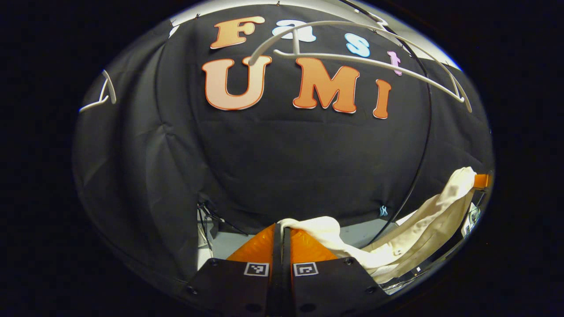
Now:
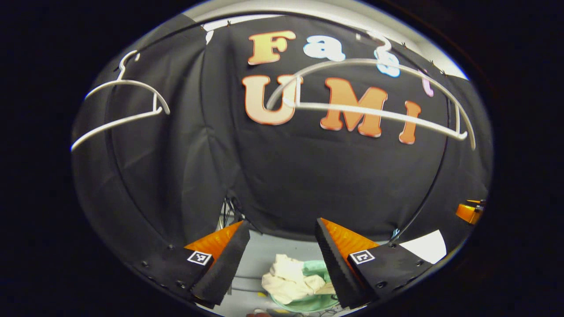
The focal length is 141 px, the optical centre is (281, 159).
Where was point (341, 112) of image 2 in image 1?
[314, 90]
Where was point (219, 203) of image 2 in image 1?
[193, 210]
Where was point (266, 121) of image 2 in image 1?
[231, 107]
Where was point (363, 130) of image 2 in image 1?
[338, 108]
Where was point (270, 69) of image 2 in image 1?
[235, 52]
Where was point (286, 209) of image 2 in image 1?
[266, 204]
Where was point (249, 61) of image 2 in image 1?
[212, 46]
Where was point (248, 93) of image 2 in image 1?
[209, 78]
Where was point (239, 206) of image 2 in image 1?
[214, 209]
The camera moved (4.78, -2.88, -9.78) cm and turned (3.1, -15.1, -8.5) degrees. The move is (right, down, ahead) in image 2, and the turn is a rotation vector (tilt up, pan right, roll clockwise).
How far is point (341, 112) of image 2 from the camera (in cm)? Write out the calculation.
Same point in image 1: (314, 90)
Lens distortion: too large to triangulate
Estimated depth ≈ 63.0 cm
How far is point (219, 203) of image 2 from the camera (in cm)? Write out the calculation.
Same point in image 1: (193, 210)
Lens distortion: too large to triangulate
Estimated depth ≈ 90.3 cm
